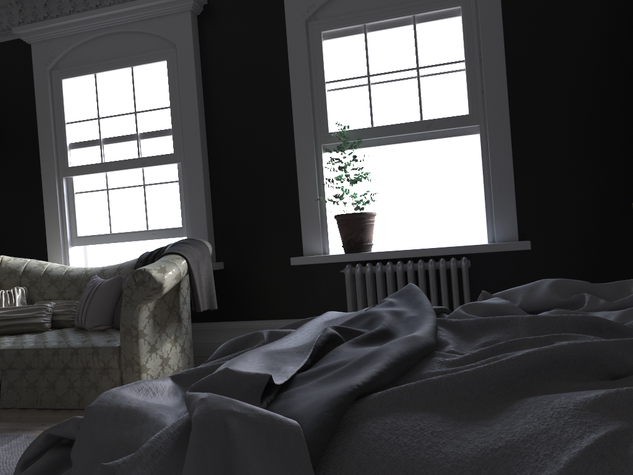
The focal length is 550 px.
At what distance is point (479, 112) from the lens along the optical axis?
456 cm

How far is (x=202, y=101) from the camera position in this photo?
531cm

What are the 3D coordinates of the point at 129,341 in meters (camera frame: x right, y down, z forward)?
(-1.26, 0.62, 3.70)

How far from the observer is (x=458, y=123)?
15.1ft

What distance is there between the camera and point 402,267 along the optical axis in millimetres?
4554

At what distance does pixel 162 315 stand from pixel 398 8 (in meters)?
3.21

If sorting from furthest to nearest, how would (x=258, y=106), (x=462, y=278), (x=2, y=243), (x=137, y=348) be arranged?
(x=2, y=243), (x=258, y=106), (x=462, y=278), (x=137, y=348)

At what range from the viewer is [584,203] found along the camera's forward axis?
176 inches

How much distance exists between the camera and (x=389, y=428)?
0.97 m

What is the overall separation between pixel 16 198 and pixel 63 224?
0.75 m

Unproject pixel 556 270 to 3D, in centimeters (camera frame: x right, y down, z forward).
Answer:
(198, 18, 454)

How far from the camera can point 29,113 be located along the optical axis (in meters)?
5.89

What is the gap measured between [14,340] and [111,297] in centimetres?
76

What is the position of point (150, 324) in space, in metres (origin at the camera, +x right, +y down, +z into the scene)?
(-1.16, 0.53, 3.81)

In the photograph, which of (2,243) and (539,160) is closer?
(539,160)

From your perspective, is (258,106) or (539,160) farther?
(258,106)

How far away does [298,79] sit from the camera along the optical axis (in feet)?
16.2

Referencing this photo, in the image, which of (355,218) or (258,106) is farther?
(258,106)

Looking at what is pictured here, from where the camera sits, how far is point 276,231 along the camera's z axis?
5.17m

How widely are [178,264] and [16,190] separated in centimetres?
320

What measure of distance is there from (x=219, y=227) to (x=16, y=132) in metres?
2.60

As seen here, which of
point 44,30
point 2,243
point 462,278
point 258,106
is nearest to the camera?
point 462,278

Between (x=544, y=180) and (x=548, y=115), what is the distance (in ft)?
1.75
